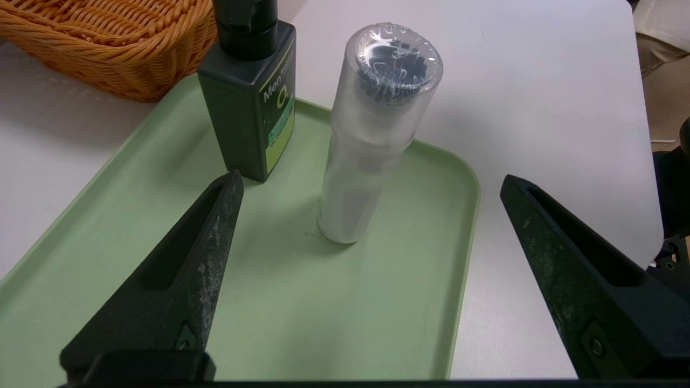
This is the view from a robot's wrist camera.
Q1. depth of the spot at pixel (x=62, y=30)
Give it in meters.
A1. 0.204 meters.

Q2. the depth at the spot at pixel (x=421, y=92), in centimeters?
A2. 12.7 centimeters.

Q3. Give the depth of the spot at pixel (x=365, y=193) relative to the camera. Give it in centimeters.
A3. 19.0 centimeters.

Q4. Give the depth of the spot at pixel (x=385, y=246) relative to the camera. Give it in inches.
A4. 10.0 inches.

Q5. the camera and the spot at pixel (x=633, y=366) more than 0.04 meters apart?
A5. Yep.

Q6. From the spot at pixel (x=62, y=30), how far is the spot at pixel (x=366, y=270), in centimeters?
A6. 24.0 centimeters.

